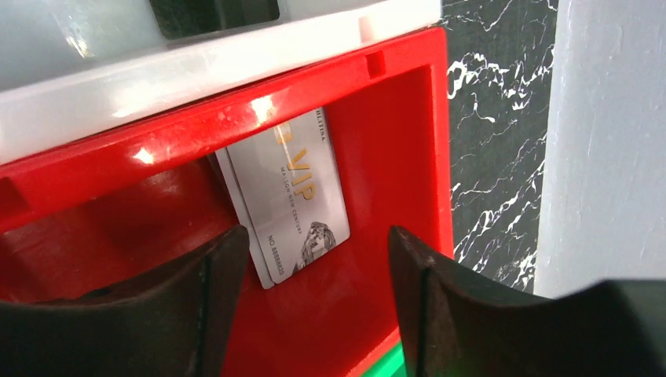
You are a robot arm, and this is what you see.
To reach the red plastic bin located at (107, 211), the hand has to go left.
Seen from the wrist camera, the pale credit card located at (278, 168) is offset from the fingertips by 0.018 metres left.
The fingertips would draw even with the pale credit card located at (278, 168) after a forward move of 0.031 metres.
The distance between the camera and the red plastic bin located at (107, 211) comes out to 0.134 metres.
